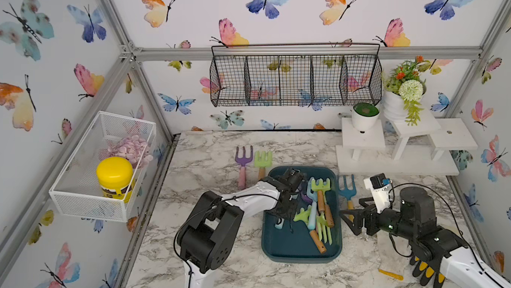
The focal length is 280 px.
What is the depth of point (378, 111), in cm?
99.2
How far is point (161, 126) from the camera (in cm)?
118.6
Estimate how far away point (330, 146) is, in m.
1.206
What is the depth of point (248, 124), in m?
1.259
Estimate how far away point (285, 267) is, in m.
0.882
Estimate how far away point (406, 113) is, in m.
0.837
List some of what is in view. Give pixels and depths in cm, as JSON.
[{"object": "teal fork yellow handle", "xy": [350, 193], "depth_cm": 105.5}, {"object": "white tiered display stand", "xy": [423, 147], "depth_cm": 119.5}, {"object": "white pot with flowers", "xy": [404, 94], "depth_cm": 83.2}, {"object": "green rake wooden handle", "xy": [319, 185], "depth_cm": 104.6}, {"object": "small white pot", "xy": [364, 116], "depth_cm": 95.7}]
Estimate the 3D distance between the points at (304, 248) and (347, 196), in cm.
26.3
